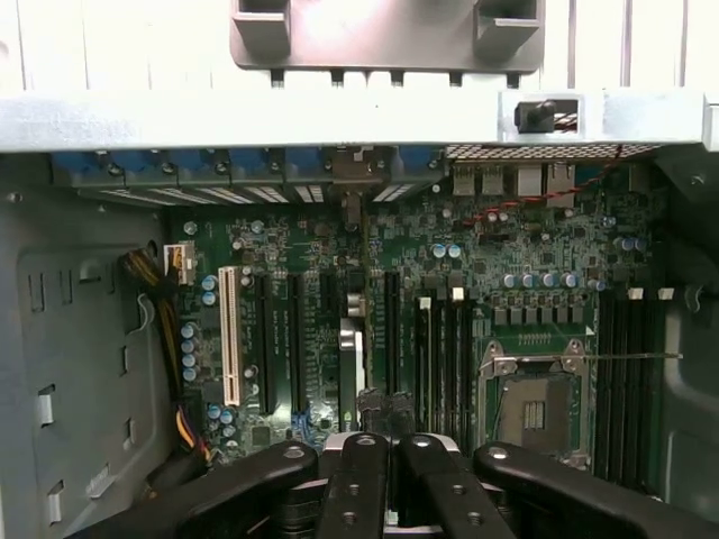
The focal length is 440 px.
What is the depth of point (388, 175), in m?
0.17
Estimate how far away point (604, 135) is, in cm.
13.4
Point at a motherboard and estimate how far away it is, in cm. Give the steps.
Position in the image: (435, 309)
Edges: (181, 314), (600, 314)
Size in pixels = 600 - 181 = 419 px
True size ≈ 27.4 cm
Depth = focal length * true size / size in pixels = 440 * 27.4 / 419 = 28.8 cm
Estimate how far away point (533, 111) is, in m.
0.13
